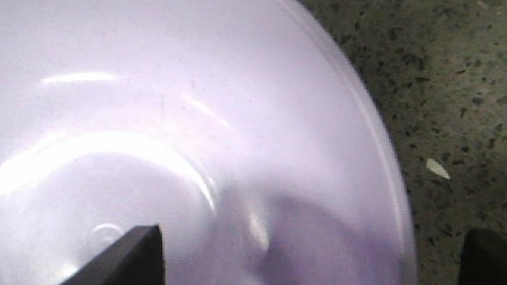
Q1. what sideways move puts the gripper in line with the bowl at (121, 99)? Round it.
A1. left by 5 cm

